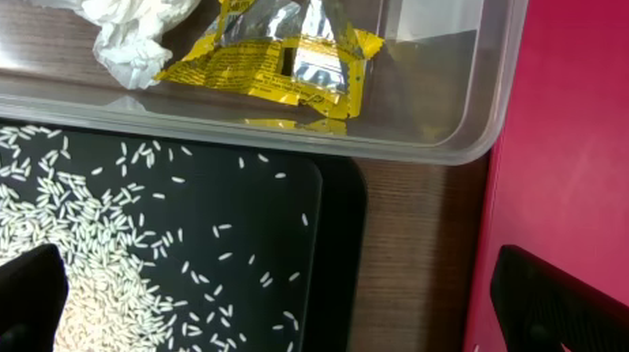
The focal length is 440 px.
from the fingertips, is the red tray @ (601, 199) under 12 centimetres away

no

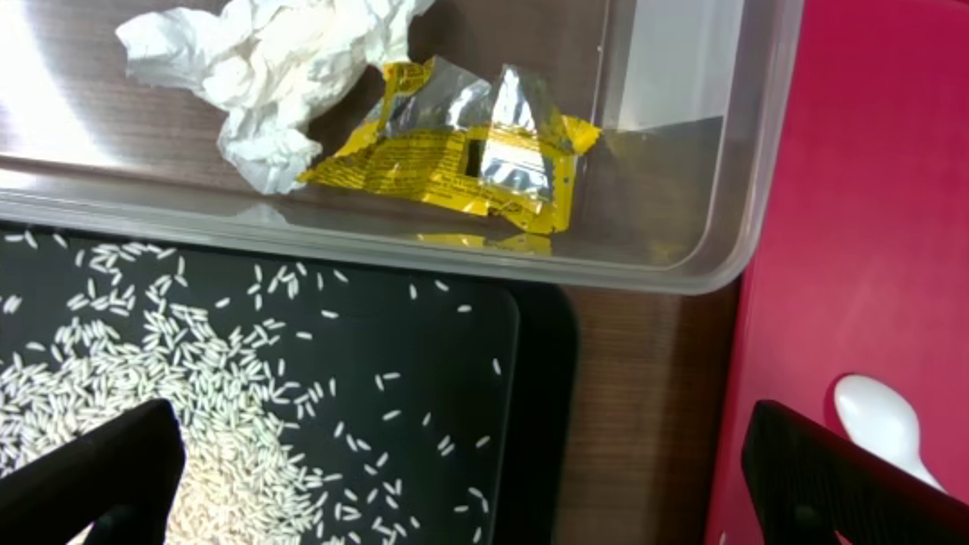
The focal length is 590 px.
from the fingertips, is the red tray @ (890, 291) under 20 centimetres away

no

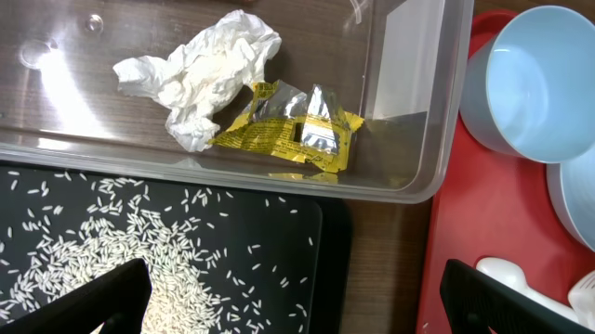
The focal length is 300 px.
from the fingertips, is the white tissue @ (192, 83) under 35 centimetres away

yes

